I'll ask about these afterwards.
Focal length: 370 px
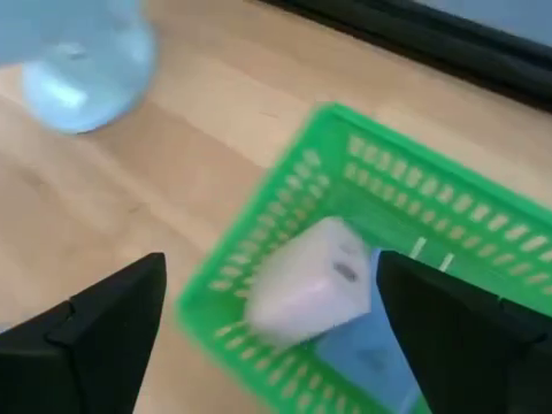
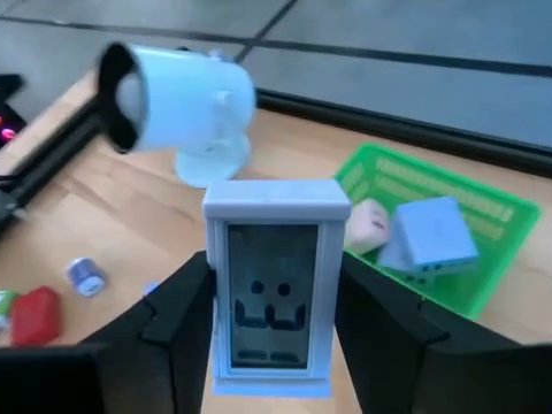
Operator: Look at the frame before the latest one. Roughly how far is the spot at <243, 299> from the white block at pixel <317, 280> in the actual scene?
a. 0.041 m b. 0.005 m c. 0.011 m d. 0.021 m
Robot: a. 0.041 m
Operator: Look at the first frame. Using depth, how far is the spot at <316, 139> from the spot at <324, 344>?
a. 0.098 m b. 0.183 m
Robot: a. 0.098 m
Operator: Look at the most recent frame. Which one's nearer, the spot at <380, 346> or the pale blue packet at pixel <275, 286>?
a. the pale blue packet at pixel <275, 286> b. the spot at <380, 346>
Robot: b. the spot at <380, 346>
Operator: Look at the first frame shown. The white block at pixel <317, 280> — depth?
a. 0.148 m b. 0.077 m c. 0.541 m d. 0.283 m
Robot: a. 0.148 m
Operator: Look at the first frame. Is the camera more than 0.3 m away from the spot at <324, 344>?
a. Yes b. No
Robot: b. No
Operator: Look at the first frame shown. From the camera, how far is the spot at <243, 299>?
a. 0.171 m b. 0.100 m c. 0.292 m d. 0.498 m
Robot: a. 0.171 m
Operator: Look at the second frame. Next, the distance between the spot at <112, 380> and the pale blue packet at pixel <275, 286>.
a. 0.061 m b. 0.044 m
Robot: a. 0.061 m
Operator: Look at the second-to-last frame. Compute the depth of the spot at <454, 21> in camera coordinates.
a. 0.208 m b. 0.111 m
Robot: a. 0.208 m
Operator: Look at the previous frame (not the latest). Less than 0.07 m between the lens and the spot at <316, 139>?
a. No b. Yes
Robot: a. No
